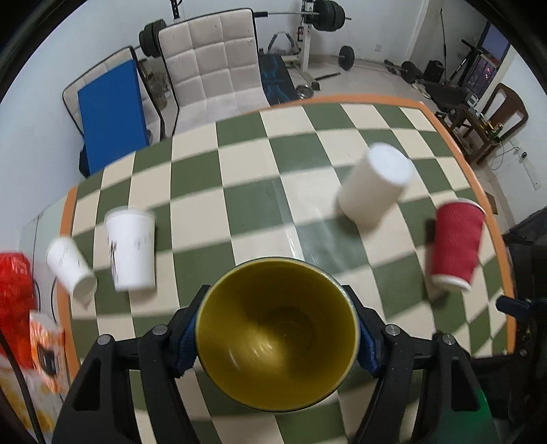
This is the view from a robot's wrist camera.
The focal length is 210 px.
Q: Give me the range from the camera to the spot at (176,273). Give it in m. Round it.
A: 0.24 meters
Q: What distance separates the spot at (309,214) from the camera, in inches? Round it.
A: 10 inches
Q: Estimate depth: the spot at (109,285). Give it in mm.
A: 229 millimeters
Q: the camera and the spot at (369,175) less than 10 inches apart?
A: yes
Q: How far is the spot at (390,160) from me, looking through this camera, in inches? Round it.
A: 7 inches
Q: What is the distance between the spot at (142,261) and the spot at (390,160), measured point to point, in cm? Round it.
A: 29 centimeters
